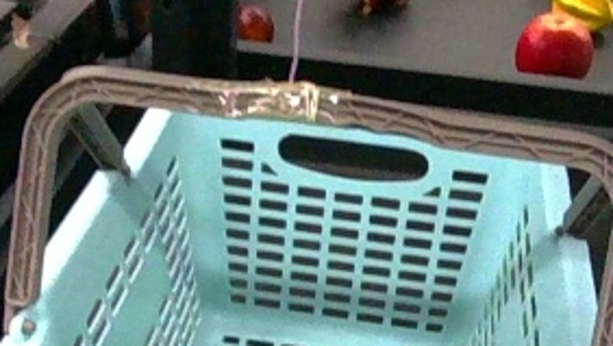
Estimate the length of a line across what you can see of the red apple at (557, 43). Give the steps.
Physical span ≈ 9.1 cm
Endpoints: (519, 40), (592, 47)
Apparent span = √((592 - 519)² + (47 - 40)²) = 73 px
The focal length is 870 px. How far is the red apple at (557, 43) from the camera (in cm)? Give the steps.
Distance from the camera = focal length · physical span / apparent span = 870 · 9.1 / 73 = 108.5 cm
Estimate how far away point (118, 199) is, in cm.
51.9
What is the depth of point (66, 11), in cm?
82.1
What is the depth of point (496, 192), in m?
0.628
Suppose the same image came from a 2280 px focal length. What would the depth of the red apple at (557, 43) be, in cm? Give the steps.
Distance from the camera = focal length · physical span / apparent span = 2280 · 9.1 / 73 = 284.2 cm
